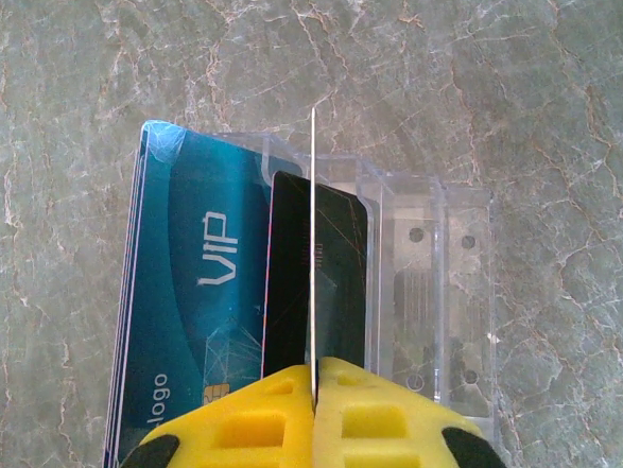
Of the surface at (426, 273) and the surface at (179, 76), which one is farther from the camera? The surface at (179, 76).
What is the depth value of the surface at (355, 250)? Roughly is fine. About 14cm.
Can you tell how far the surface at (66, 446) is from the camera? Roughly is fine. About 23cm.
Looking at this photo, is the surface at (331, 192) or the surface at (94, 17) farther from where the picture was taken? The surface at (94, 17).
